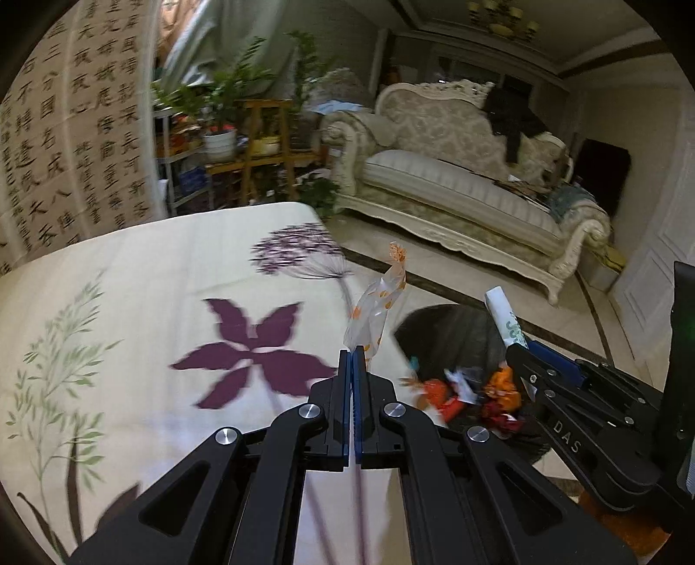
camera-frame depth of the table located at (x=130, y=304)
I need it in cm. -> around 21.2cm
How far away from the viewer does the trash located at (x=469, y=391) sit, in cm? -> around 34.3cm
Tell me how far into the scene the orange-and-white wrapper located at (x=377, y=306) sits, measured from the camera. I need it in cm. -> around 13.2cm
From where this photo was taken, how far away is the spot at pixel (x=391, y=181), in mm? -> around 1395mm
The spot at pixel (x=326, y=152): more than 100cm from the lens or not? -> yes
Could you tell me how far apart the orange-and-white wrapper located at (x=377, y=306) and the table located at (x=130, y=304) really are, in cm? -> around 26.0cm
